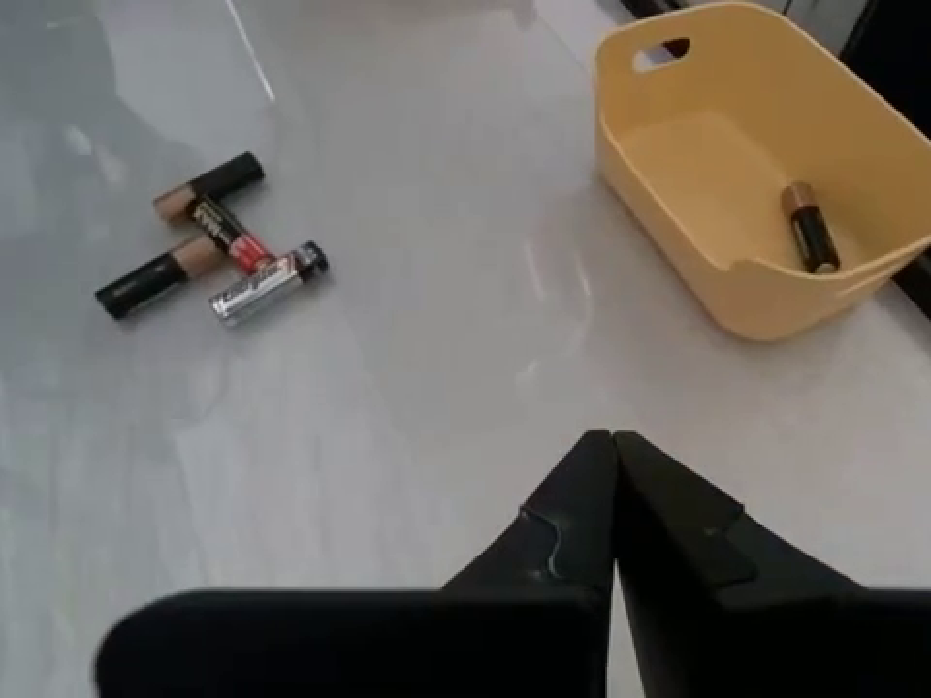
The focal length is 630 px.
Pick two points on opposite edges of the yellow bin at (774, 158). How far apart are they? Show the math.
Real span ~ 11.2 cm
Edge pixels: (648, 234), (854, 76)
Apparent span = sqrt((854 - 648)**2 + (234 - 76)**2) = 260 px
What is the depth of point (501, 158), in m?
0.319
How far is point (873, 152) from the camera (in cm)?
27.1
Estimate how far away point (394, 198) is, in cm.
30.0
